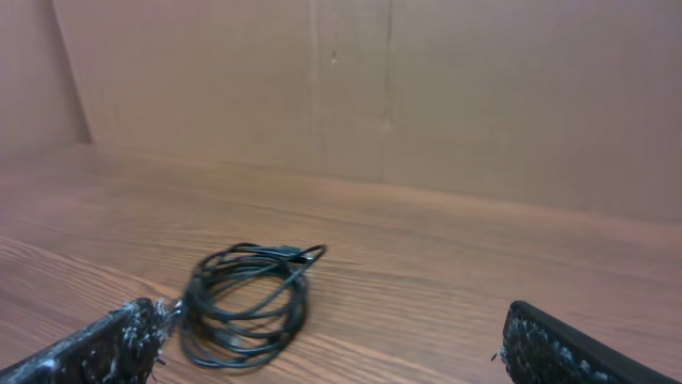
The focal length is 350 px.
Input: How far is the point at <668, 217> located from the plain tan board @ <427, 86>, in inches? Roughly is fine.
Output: It's about 16 in.
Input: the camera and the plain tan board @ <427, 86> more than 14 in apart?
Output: yep
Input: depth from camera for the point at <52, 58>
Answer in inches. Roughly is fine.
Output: It's 35 in away.
